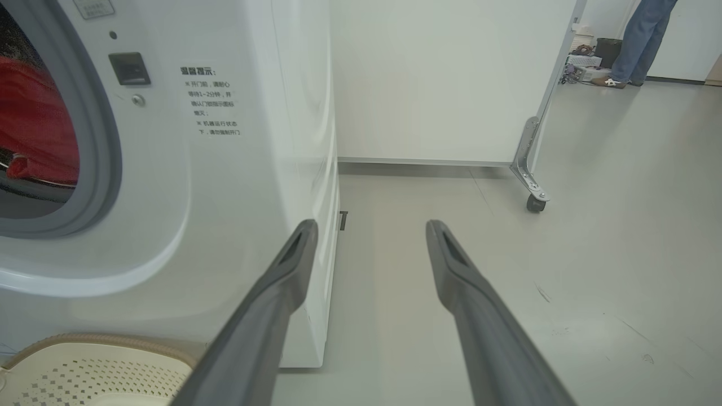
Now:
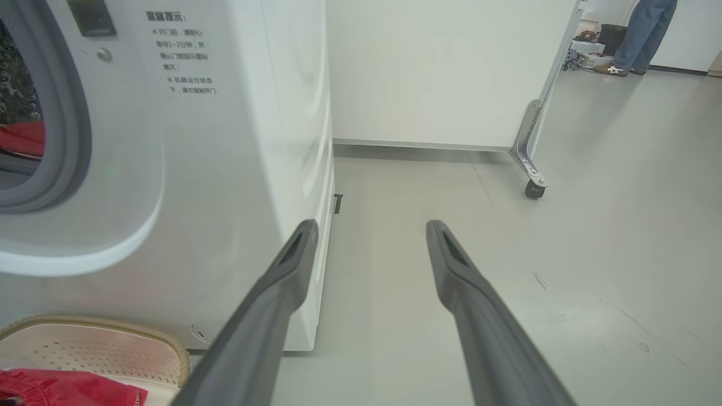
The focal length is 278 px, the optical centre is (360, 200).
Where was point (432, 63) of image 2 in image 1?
[432, 84]
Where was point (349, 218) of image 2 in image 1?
[355, 234]
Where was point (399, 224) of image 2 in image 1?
[403, 240]
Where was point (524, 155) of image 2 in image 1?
[525, 170]
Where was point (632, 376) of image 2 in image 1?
[637, 389]
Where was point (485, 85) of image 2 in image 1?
[483, 104]
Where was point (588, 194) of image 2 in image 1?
[589, 207]
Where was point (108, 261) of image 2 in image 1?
[130, 283]
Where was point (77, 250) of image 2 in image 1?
[100, 272]
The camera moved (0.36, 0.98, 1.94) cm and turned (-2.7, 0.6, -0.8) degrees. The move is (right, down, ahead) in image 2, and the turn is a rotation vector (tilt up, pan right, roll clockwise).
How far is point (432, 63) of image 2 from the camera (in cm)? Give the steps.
In image 1: (432, 84)
Lens distortion: small
Without the rotation = (432, 84) rotated by (2.7, -0.6, 0.8) degrees = (432, 70)
Disparity in y = 70 - 63 = 7 px, too small to triangulate
Depth by eye ≈ 70.8 cm
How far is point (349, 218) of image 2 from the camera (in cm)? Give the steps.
In image 1: (355, 234)
Lens distortion: small
Without the rotation = (355, 234) rotated by (2.7, -0.6, 0.8) degrees = (352, 221)
Disparity in x = 352 - 349 = 3 px, too small to triangulate
Depth by eye ≈ 68.5 cm
